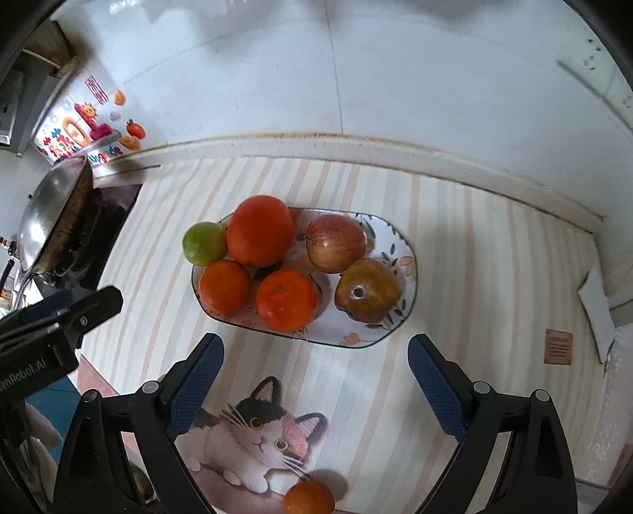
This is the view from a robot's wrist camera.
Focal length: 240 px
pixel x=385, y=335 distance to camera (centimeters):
23.3
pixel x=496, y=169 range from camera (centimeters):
27.2
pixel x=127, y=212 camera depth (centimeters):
41.5
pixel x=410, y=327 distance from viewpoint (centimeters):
25.7
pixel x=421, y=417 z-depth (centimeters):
21.6
